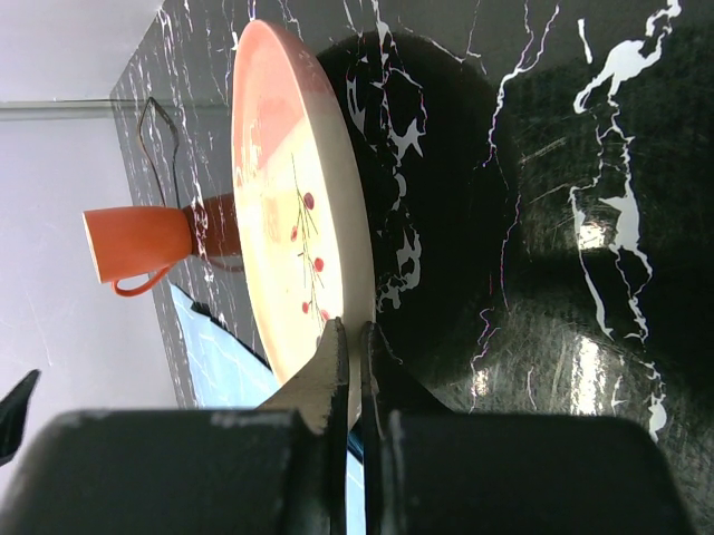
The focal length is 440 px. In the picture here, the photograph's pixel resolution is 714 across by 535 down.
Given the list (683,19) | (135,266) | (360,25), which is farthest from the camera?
(135,266)

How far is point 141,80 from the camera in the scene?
0.561 meters

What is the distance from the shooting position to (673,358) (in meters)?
0.111

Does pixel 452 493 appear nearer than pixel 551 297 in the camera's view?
Yes

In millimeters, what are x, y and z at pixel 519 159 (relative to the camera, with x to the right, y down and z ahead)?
(49, -35, 135)

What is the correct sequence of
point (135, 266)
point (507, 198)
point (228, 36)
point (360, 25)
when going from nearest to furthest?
point (507, 198) → point (360, 25) → point (228, 36) → point (135, 266)

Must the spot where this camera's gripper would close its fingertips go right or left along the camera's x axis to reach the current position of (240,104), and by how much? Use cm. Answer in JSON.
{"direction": "left", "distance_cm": 6.4}

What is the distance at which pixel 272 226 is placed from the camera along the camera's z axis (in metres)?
0.265

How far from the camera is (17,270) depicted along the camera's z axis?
83.7 cm

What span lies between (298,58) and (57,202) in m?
0.922

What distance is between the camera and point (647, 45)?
0.101m

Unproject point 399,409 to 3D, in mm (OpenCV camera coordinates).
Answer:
(7, 24, 76)

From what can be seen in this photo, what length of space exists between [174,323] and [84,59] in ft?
1.384

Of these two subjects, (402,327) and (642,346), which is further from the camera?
(402,327)

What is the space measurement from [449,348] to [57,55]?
2.082 ft

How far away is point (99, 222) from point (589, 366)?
48.5 cm

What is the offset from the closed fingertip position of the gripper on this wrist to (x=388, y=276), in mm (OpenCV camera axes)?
(15, -17, 57)

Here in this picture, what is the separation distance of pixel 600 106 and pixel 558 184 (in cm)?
2.3

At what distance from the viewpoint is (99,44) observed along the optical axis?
1.701 ft

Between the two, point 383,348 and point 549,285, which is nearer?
point 383,348

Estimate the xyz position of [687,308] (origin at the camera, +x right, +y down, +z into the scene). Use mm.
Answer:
(80, 9, 106)

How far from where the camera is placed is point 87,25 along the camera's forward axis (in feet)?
1.505

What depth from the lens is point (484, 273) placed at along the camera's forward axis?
0.515 feet

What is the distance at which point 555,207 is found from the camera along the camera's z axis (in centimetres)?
12.9

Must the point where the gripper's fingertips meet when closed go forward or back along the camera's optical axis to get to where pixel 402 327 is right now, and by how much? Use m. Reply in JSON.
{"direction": "forward", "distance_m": 0.056}

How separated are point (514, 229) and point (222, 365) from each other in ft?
1.473

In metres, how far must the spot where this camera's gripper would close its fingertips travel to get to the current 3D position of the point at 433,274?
0.047
